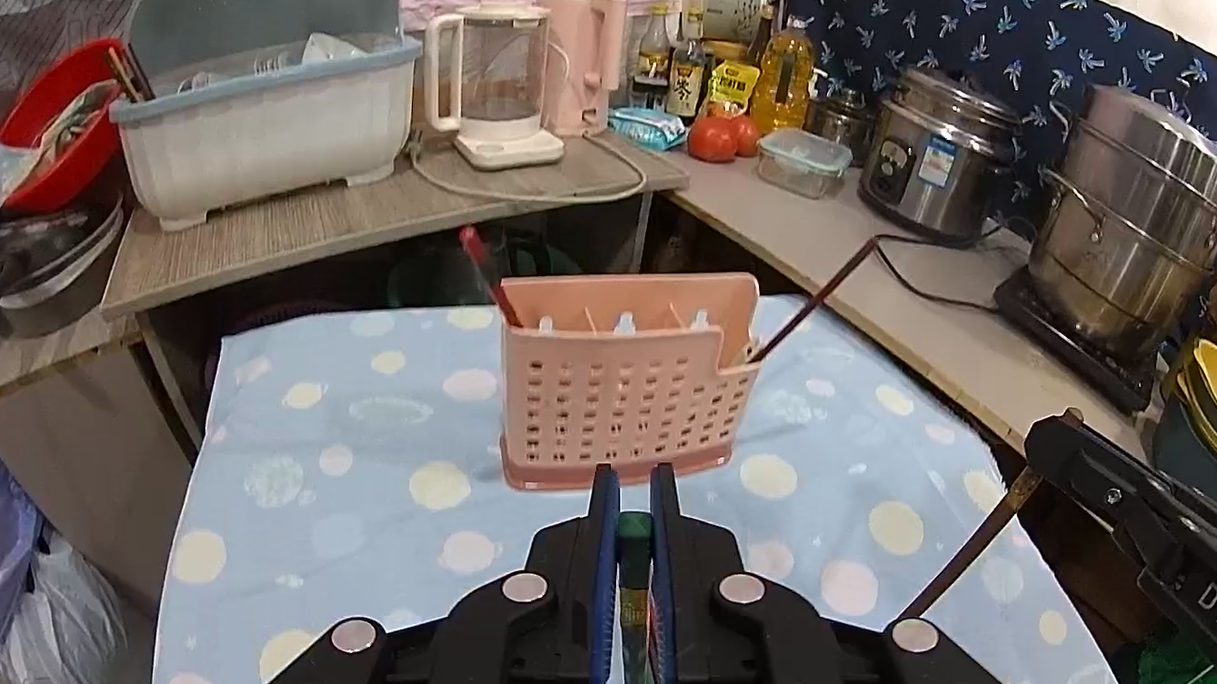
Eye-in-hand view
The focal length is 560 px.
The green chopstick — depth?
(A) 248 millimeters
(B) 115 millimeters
(B) 115 millimeters
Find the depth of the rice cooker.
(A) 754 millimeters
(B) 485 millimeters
(A) 754 millimeters
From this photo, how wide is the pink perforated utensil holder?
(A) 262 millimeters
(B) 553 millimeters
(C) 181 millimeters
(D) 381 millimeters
(C) 181 millimeters
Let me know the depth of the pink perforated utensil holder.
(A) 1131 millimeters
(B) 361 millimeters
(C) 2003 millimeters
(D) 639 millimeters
(B) 361 millimeters
